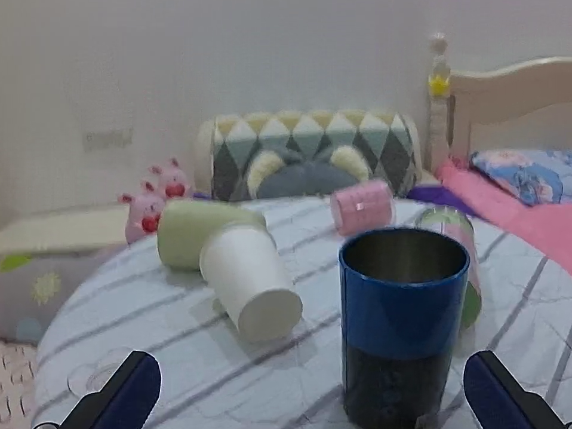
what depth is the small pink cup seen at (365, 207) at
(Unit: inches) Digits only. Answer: 17.3
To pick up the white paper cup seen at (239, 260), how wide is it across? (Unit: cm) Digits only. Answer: 5.7
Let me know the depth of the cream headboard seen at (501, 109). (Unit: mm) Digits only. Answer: 1219
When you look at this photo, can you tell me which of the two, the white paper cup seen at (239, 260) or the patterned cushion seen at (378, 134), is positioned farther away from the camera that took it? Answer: patterned cushion
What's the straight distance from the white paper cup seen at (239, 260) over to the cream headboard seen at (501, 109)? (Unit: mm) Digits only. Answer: 1344
